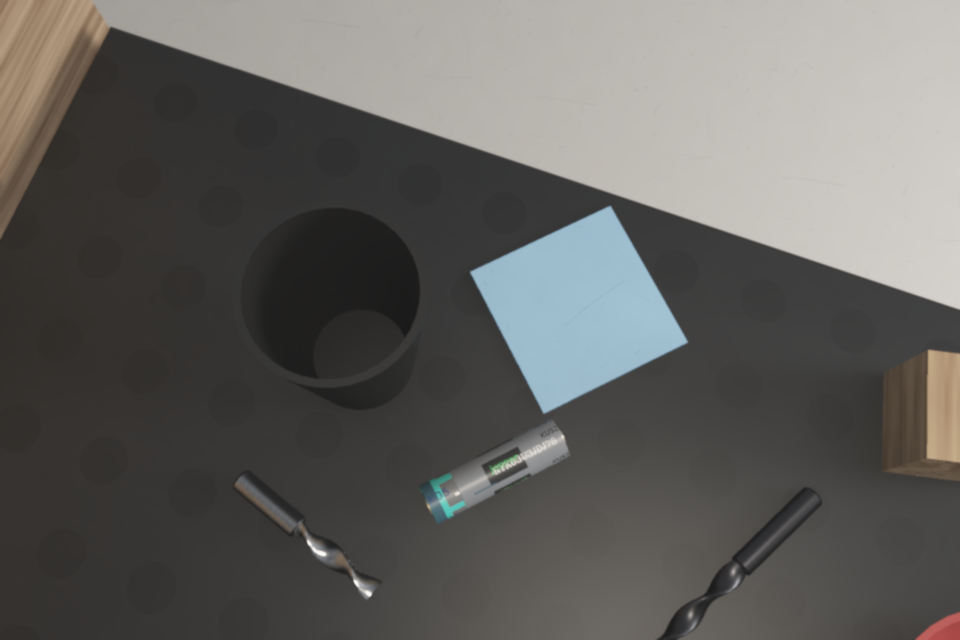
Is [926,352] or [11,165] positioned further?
[11,165]

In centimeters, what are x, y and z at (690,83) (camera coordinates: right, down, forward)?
(31.1, -35.0, 145.6)

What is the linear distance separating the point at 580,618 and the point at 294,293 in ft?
0.605

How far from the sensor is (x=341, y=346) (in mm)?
450

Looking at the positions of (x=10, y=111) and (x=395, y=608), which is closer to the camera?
(x=395, y=608)

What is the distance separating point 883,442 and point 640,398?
0.110 m

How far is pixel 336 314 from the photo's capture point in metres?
0.451

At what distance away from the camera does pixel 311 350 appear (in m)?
0.445

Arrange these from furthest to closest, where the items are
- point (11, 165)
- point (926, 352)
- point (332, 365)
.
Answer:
point (11, 165), point (332, 365), point (926, 352)

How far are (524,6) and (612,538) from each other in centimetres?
120.0

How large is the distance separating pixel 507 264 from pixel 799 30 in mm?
1193

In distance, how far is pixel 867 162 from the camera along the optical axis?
1.425m

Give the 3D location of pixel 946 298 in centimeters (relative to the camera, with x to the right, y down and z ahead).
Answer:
(65.0, -3.0, 137.2)

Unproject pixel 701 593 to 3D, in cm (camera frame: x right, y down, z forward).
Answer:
(9.6, 11.8, 42.6)

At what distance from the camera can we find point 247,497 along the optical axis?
42.7 cm

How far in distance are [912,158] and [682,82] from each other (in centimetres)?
34.9

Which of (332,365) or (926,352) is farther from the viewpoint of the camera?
(332,365)

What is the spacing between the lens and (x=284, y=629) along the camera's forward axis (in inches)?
16.57

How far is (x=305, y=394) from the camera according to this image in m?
0.448

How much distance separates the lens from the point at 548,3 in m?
1.490

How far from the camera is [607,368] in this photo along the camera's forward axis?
450 millimetres

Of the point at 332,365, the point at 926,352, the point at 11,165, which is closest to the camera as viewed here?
the point at 926,352

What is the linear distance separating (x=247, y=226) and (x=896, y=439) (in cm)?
31.0
